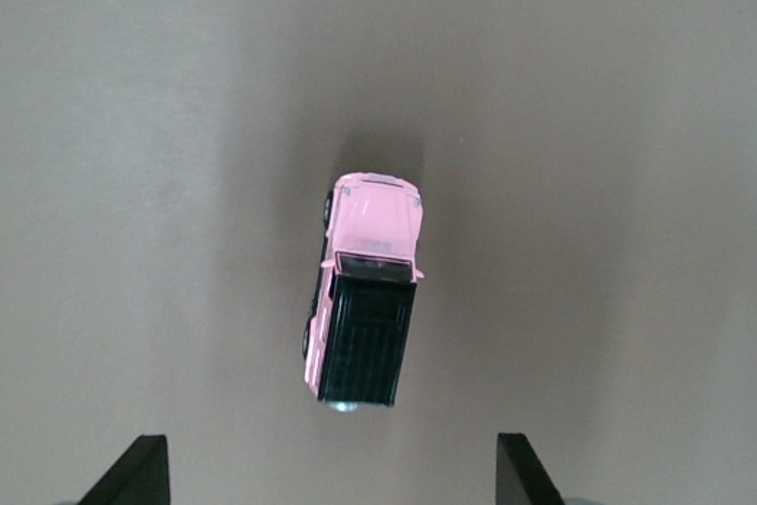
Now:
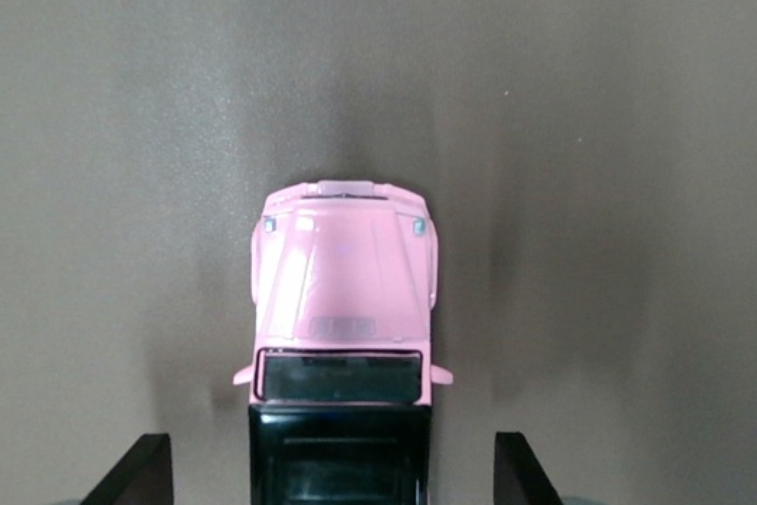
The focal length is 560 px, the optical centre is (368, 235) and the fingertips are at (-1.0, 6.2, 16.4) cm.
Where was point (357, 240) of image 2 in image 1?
[388, 205]
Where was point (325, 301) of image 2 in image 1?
[369, 232]
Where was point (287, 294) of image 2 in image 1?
[351, 227]
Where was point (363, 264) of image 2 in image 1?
[389, 217]
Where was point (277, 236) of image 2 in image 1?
[349, 198]
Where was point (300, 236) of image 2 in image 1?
[360, 200]
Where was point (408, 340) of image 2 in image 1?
[405, 255]
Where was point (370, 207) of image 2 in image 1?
[395, 190]
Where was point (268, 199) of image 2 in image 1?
[341, 178]
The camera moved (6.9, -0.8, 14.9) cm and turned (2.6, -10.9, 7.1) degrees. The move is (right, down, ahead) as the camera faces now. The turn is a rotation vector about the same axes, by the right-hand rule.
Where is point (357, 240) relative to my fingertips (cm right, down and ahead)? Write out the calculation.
Match in image 1: (388, 205)
Lens distortion: small
Without the rotation = (388, 205) rotated by (-2.6, 10.9, -7.1) degrees = (494, 221)
Parallax in x = 494 - 357 = 137 px
Pixels from centre = 494 - 368 = 126 px
Depth = (focal length · move right - pixels from centre · move ahead) / parallax = (560 · 6.9 - 126 · 14.9) / 137 = (3864 - 1877.4) / 137 = 1986.6 / 137 = 14.5 cm
Right of the camera = (x - centre x) · depth / focal length = (357 - 368) · 14.5 / 560 = -0.3 cm
Down from the camera = (y - centre y) · depth / focal length = (240 - 235) · 14.5 / 560 = 0.1 cm
Offset = (right, down, depth) - fingertips = (-0.3, 0.1, 14.5) - (-1.0, 6.2, 16.4) = (0.7, -6.1, -1.9) cm
Between the fingers? no
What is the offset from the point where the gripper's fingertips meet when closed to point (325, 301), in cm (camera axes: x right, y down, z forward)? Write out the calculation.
Match in image 1: (369, 232)
Lens distortion: small
Without the rotation = (369, 232) rotated by (-2.6, 10.9, -7.1) degrees = (478, 251)
Parallax in x = 478 - 325 = 153 px
Pixels from centre = 478 - 368 = 110 px
Depth = (focal length · move right - pixels from centre · move ahead) / parallax = (560 · 6.9 - 110 · 14.9) / 153 = (3864 - 1639) / 153 = 2225 / 153 = 14.5 cm
Right of the camera = (x - centre x) · depth / focal length = (325 - 368) · 14.5 / 560 = -1.1 cm
Down from the camera = (y - centre y) · depth / focal length = (301 - 235) · 14.5 / 560 = 1.7 cm
Offset = (right, down, depth) - fingertips = (-1.1, 1.7, 14.5) - (-1.0, 6.2, 16.4) = (-0.1, -4.5, -1.9) cm
Between the fingers? no
